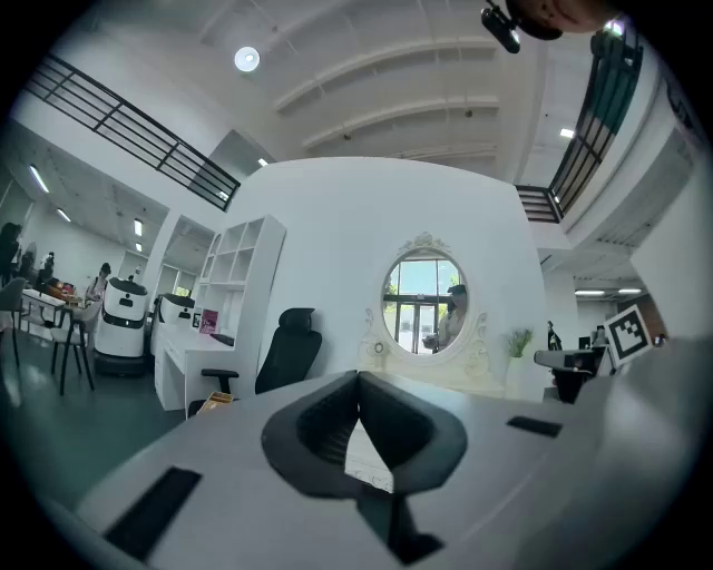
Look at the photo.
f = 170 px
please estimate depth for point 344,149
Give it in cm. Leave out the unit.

411

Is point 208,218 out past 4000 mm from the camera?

nope

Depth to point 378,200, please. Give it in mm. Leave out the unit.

1182

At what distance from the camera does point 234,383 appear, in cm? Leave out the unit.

99

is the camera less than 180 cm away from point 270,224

yep

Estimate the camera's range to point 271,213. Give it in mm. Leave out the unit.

1807

